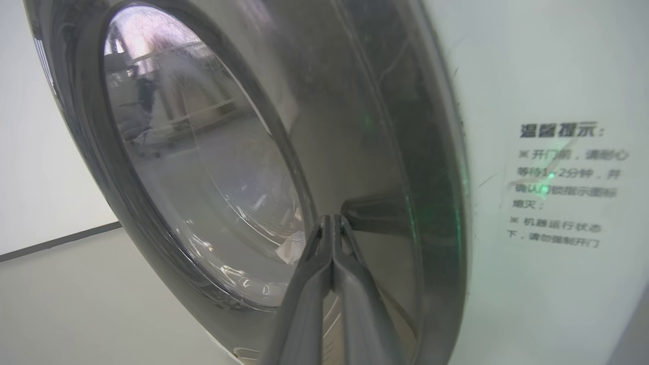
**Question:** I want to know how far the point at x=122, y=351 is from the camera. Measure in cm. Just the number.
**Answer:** 63.8

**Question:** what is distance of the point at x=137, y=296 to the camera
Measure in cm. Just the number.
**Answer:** 79.8

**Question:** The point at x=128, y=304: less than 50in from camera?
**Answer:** yes

